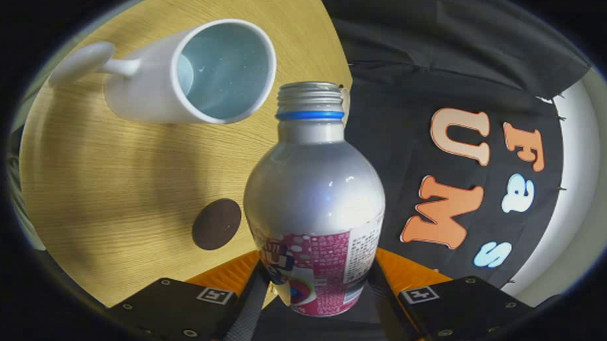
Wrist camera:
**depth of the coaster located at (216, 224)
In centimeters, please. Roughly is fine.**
I'd say 30 centimeters.

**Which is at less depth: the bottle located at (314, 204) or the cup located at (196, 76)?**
the bottle

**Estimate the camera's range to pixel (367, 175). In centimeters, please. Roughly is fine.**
About 9 centimeters.

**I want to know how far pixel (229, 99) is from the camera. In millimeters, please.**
The camera is 154 millimeters from pixel (229, 99).

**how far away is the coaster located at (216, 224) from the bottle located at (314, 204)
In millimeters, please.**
Looks like 273 millimeters.

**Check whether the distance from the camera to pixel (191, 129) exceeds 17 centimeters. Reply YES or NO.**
YES.

